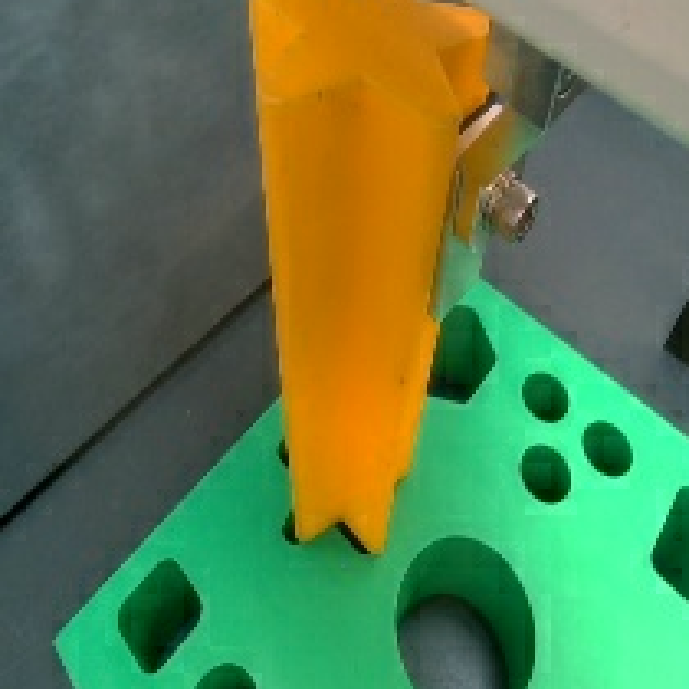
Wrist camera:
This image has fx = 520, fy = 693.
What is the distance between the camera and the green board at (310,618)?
Approx. 19.7 centimeters.

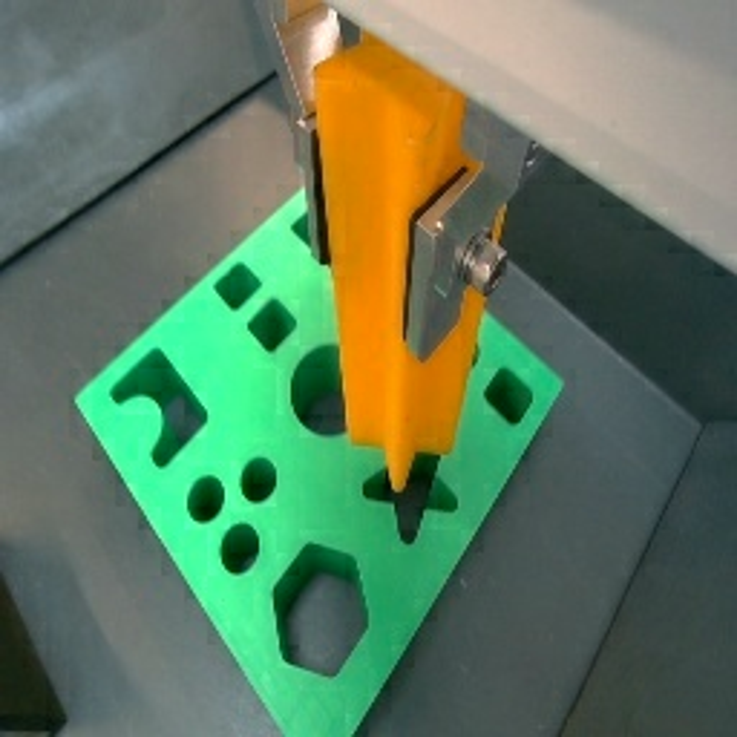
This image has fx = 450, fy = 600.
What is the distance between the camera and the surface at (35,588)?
Approx. 29.0 centimeters.

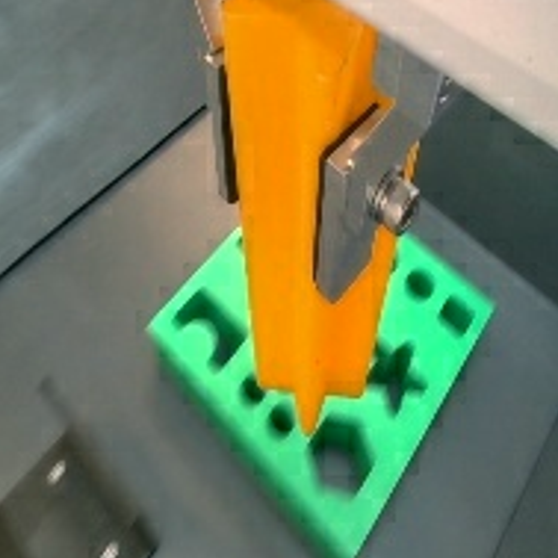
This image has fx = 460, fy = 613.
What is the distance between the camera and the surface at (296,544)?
Approx. 38.0 centimeters.

